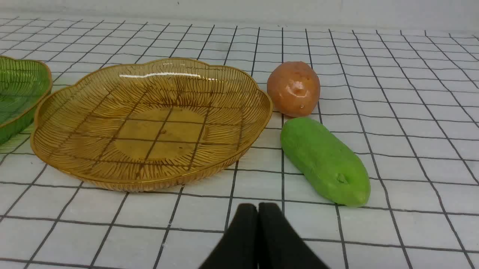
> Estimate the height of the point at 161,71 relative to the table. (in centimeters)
Roughly 3.3 centimeters.
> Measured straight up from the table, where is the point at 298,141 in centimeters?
Roughly 3.6 centimeters.
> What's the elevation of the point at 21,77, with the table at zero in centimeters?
Roughly 2.0 centimeters.
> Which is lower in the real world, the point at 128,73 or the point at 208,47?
The point at 208,47.
